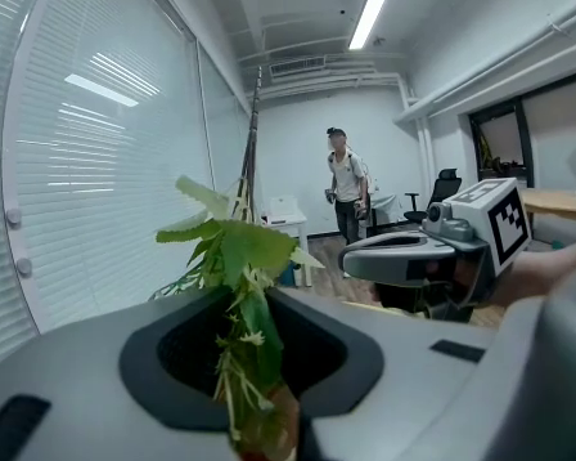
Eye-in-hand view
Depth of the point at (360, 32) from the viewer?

158.5 centimetres

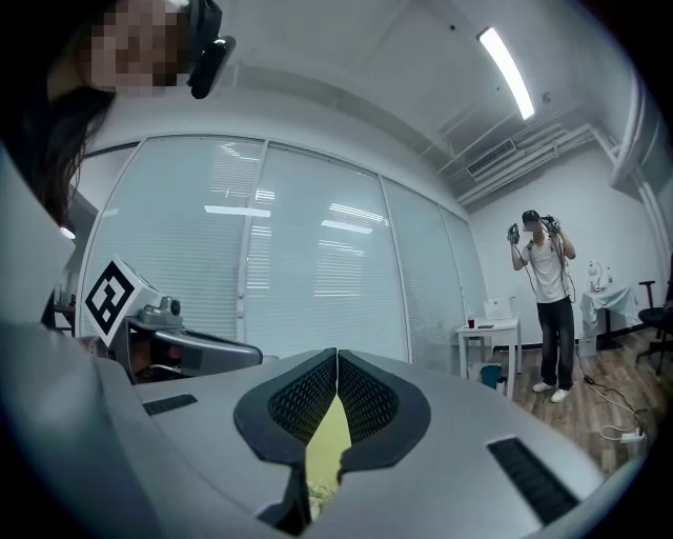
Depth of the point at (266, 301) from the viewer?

77.5 centimetres

